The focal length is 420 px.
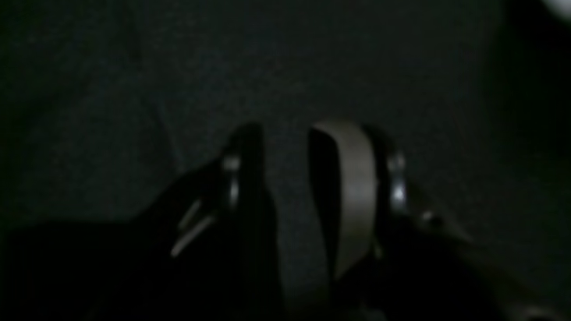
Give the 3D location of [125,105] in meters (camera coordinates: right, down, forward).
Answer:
(-0.066, -0.022, 0.180)

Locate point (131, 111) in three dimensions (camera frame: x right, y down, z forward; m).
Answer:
(-0.063, -0.020, 0.180)

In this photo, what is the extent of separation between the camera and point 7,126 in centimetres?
17.1

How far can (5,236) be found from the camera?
0.16m

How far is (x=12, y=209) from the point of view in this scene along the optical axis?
0.528 ft

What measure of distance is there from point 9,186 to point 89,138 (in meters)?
0.03

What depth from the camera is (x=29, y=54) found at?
18.2cm

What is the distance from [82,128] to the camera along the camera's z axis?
0.17m

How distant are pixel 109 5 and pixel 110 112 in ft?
0.17

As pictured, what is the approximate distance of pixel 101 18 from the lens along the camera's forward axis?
0.19 metres

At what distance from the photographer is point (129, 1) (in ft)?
0.65

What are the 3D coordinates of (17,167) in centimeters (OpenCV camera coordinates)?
(-10.2, 0.3, 16.6)

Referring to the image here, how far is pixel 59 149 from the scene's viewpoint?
171 mm

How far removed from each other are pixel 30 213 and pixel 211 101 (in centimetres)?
8.2

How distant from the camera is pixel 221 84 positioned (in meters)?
0.19
